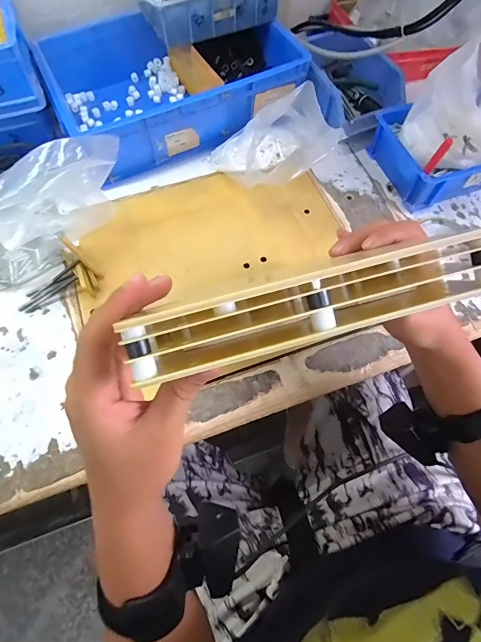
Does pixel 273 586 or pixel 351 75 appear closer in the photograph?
pixel 273 586

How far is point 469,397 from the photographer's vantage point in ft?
1.084

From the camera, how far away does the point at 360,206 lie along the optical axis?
1.757 ft

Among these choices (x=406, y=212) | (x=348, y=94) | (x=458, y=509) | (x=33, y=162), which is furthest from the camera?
(x=348, y=94)

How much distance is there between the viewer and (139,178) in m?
0.566

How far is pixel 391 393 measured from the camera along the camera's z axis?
0.567m

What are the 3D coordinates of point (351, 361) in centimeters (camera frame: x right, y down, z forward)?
(13.1, 4.7, 44.2)

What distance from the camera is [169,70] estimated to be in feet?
2.085

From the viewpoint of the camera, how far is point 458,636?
0.866 ft

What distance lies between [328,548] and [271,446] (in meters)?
0.603

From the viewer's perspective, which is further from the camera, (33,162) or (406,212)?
(406,212)

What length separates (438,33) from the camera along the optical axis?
57.8 centimetres

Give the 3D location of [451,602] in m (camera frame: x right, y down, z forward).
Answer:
(0.156, 0.208, 0.286)

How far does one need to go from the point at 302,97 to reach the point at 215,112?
0.135 meters

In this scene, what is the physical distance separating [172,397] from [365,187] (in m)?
0.475

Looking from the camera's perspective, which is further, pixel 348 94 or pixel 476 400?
pixel 348 94

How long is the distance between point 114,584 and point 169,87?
2.240ft

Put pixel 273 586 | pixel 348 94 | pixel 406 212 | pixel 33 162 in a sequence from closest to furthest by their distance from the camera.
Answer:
pixel 33 162 → pixel 273 586 → pixel 406 212 → pixel 348 94

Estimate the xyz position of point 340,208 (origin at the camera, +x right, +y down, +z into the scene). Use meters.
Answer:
(0.145, -0.164, 0.534)

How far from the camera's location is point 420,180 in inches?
19.23

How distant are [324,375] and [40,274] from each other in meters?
0.390

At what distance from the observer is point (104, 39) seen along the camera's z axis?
0.580 meters

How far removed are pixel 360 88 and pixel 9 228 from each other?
1.853 feet
